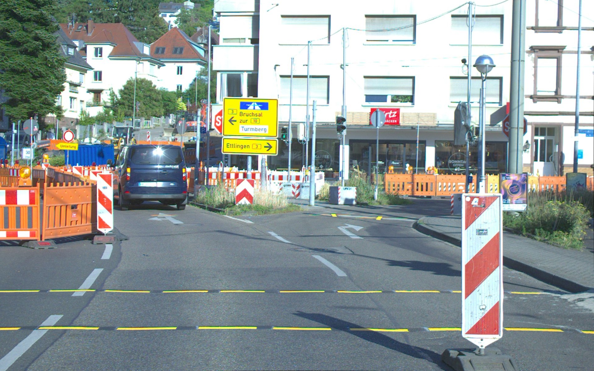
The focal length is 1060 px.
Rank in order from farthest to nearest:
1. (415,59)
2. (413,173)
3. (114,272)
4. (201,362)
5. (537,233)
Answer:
(415,59) > (413,173) > (537,233) > (114,272) > (201,362)

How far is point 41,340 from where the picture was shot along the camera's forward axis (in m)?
8.78

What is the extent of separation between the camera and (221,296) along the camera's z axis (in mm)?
11888

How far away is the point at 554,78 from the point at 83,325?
44.3m

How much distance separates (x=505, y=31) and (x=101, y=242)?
35.6m

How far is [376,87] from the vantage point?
5234 centimetres

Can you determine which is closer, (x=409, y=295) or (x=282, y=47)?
(x=409, y=295)

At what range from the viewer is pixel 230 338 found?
898cm

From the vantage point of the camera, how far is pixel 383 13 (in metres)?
52.1

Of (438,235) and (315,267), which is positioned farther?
(438,235)

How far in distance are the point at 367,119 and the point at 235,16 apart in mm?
9159

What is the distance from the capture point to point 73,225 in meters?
19.1

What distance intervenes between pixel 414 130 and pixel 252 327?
42851mm

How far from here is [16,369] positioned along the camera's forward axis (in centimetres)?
759

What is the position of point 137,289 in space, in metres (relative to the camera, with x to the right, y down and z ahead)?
(-1.88, 1.28, 12.65)

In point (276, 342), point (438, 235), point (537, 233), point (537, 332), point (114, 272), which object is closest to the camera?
point (276, 342)

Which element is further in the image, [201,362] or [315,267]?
[315,267]

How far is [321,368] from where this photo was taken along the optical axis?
782 cm

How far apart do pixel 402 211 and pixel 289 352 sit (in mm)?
23432

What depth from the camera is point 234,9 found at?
54.0 m

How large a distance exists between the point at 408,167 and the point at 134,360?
46513 mm

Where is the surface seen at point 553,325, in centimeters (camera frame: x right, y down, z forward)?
(243, 135, 998)

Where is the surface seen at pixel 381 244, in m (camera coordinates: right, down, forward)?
(1.57, 1.13, 19.30)
